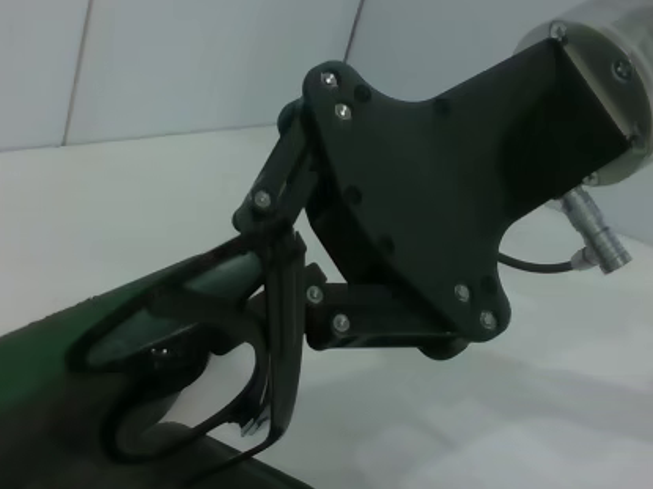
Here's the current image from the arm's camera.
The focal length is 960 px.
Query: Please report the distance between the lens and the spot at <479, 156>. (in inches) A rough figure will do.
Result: 11in or so.
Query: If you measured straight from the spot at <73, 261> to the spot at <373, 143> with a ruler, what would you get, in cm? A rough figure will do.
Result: ~25cm
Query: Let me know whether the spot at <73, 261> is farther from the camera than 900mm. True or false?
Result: false
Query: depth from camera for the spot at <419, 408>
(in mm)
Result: 430mm, roughly.
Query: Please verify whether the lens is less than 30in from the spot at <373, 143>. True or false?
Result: true
